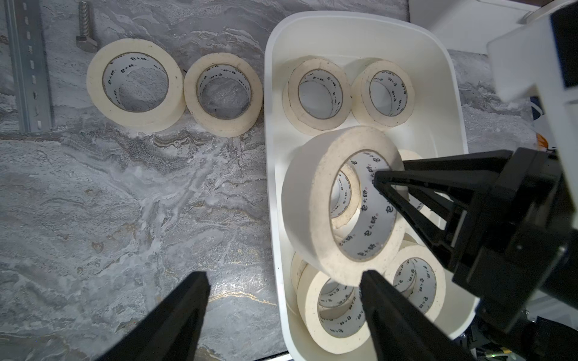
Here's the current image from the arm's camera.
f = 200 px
Swiping the bolt @ [87, 44] away from the gripper: left or right, from the camera's view?
Left.
Suppose the art tape roll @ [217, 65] was accidentally set down in the bolt @ [87, 44]'s spot. To return it, should it go right or left in this view?
Right.
